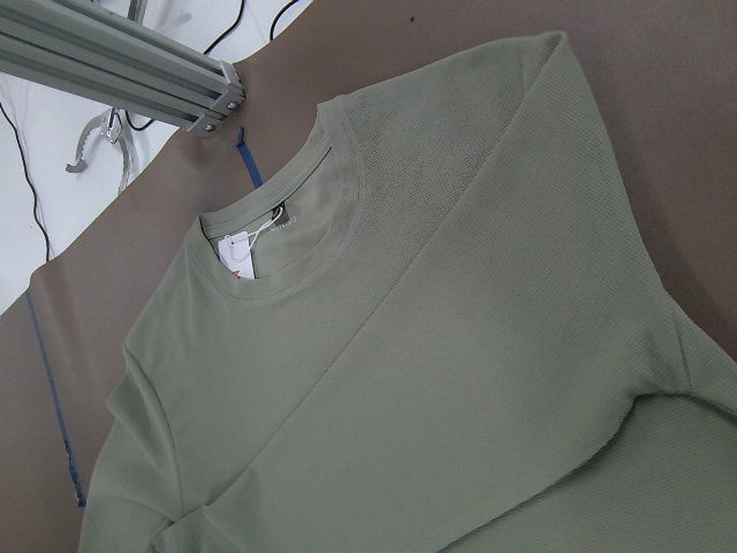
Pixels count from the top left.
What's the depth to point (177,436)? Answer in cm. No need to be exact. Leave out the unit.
52
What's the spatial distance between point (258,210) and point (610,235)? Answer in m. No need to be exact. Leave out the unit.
0.29
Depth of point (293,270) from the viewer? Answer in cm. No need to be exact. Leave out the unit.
45
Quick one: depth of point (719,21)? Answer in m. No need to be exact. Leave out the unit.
0.29
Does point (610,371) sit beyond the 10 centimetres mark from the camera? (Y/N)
Y
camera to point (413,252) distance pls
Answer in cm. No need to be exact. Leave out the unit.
39
